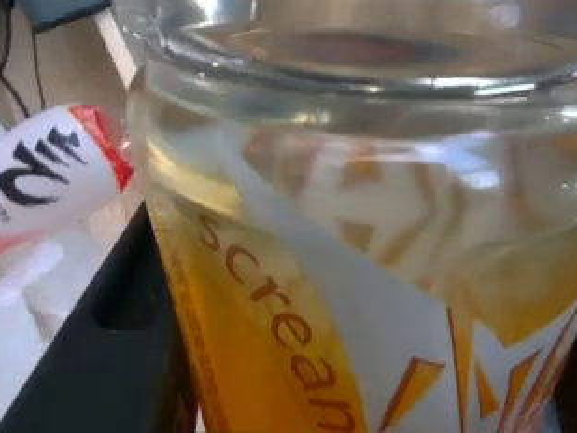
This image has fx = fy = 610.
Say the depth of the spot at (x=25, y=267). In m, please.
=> That's 0.349 meters.
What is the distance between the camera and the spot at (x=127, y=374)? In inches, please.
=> Somewhere near 3.0 inches.
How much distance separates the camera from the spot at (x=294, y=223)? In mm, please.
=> The camera is 69 millimeters from the spot at (x=294, y=223).
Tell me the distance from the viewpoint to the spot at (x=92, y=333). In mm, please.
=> 83 millimeters, roughly.
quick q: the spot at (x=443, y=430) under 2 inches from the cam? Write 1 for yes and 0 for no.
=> 0
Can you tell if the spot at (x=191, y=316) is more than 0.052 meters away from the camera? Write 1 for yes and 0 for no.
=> 1
